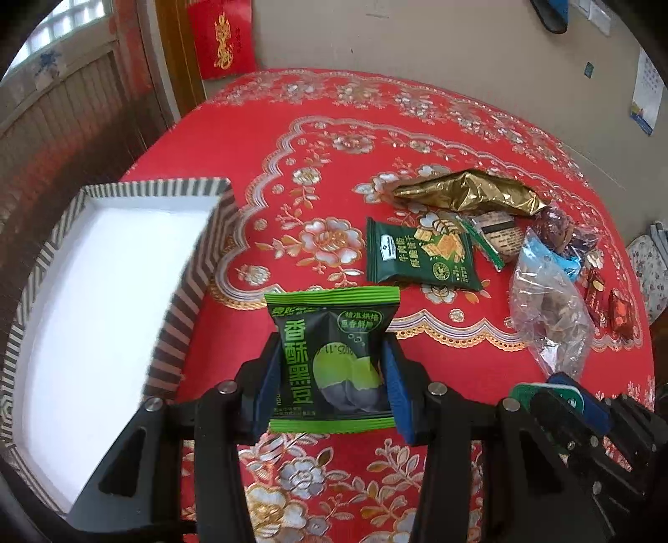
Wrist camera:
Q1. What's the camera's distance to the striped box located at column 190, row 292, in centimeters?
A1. It's roughly 14 cm from the lens.

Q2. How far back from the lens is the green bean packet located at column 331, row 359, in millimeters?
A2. Approximately 106 mm.

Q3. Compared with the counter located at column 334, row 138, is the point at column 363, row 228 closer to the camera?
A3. Yes.

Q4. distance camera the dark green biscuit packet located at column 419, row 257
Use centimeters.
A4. 18 cm.

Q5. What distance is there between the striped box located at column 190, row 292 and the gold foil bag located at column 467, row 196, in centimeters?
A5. They're about 24 cm apart.

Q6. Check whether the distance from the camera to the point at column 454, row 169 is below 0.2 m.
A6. No.

